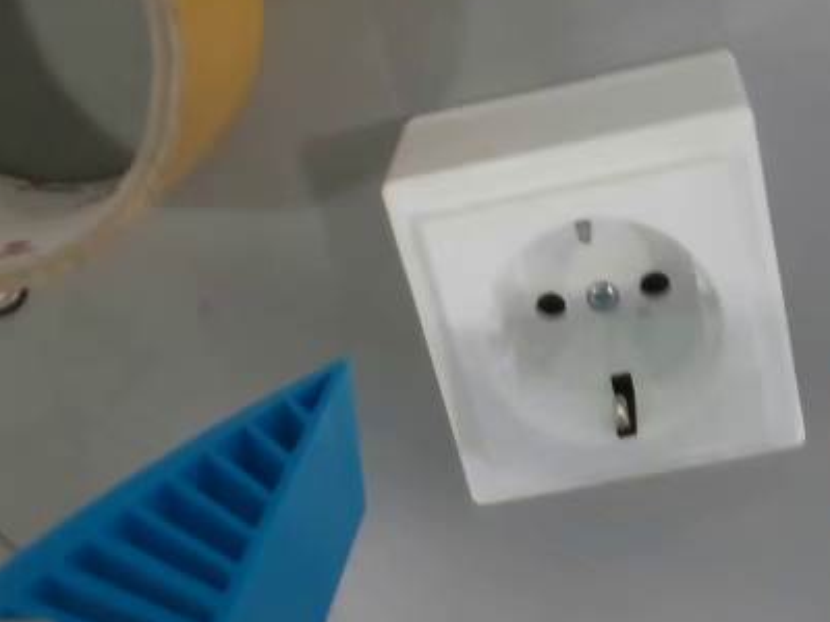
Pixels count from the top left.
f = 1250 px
> will need to grip the white socket near (584,227), how wide is it
[inches]
2.3
> depth of the white socket near (584,227)
[inches]
8.1
